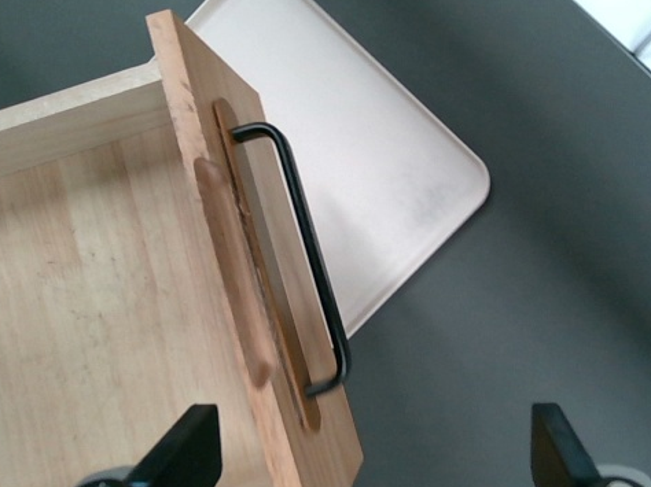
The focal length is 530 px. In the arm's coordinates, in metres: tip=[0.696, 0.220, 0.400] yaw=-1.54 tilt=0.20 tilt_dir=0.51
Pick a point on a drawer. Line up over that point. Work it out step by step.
Drawer: pixel (95, 286)
Spot straight below the gripper: (432, 299)
Gap right in the image ≈ -0.234 m
Gap up in the image ≈ 0.028 m
Image right, in the arm's axes = (cos(yaw), sin(yaw)) = (cos(-1.54), sin(-1.54)) = (0.031, -1.000)
Image up, in the arm's axes = (-sin(yaw), cos(yaw)) = (1.000, 0.031)
Move = gap right · image right + gap up · image up = -0.234 · (0.031, -1.000) + 0.028 · (1.000, 0.031) = (0.021, 0.235) m
Goal = tip + move = (0.696, 0.220) + (0.021, 0.235) = (0.717, 0.455) m
Distance to move = √(0.021² + 0.235²) = 0.236 m
Already lined up (within 0.02 m)? 0.236 ≥ 0.02, so no
